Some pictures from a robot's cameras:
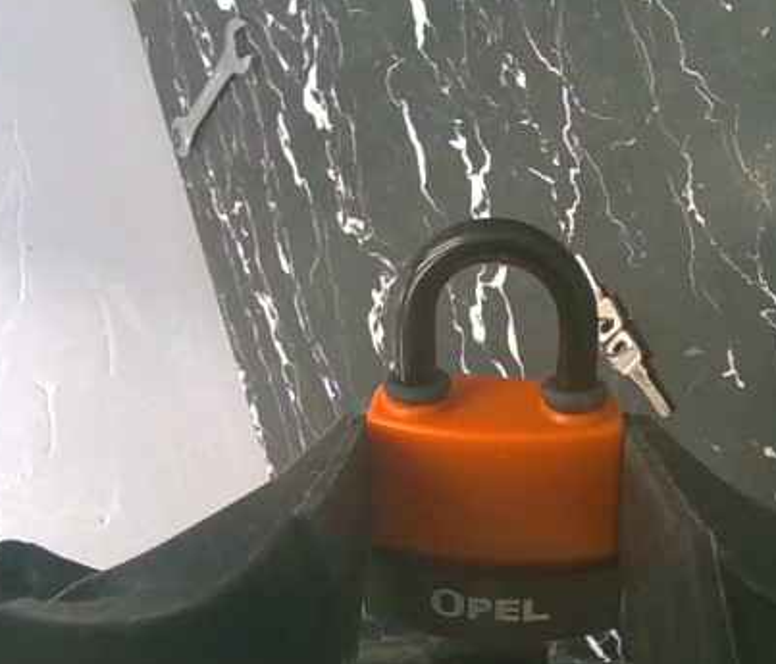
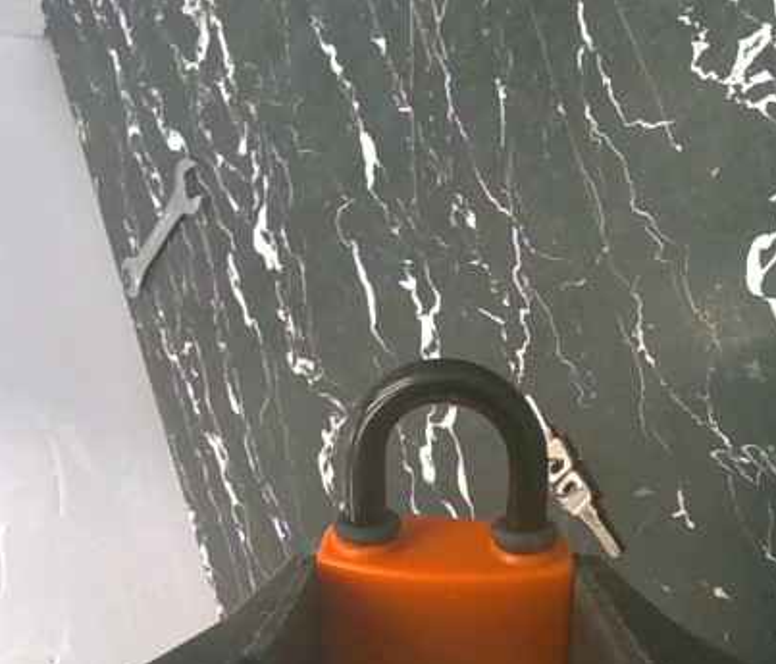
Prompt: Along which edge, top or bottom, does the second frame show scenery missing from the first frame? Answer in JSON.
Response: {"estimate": "top"}

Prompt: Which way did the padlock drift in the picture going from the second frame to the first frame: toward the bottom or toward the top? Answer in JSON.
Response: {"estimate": "toward the top"}

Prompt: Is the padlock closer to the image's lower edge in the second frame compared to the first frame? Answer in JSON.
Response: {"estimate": "yes"}

